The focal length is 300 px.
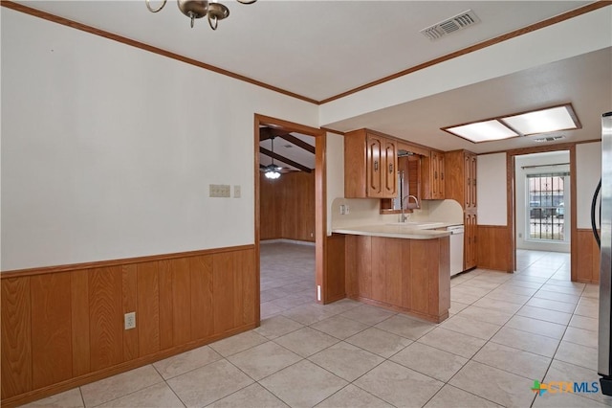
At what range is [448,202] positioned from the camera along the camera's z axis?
5684 millimetres

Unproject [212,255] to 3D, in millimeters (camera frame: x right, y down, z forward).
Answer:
(-865, 474, 2758)

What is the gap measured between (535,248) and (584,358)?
6.84m

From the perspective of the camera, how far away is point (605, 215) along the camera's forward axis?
192 cm

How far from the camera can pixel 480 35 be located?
2252 millimetres

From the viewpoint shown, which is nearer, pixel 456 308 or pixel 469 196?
pixel 456 308

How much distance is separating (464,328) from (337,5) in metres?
3.10

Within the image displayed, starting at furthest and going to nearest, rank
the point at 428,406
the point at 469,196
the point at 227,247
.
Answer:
the point at 469,196
the point at 227,247
the point at 428,406

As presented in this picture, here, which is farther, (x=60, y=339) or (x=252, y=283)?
(x=252, y=283)

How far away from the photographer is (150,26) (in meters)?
2.16

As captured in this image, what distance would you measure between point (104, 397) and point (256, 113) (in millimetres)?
2626

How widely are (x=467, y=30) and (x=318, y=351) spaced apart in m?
2.79

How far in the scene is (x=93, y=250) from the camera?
85.0 inches

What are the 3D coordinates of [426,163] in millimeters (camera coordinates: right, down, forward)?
(2156, -724, 5301)

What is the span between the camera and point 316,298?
157 inches

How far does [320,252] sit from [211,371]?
6.23 feet

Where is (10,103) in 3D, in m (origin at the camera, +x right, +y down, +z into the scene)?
(-1.86, -0.63, 1.87)

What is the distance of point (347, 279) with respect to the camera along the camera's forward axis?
406 cm

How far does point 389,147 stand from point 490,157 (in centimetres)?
271

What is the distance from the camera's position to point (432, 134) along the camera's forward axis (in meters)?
4.27

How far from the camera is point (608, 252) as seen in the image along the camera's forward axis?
6.29 ft

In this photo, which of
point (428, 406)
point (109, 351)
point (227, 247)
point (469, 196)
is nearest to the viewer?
point (428, 406)

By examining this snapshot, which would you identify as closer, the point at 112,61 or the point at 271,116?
the point at 112,61
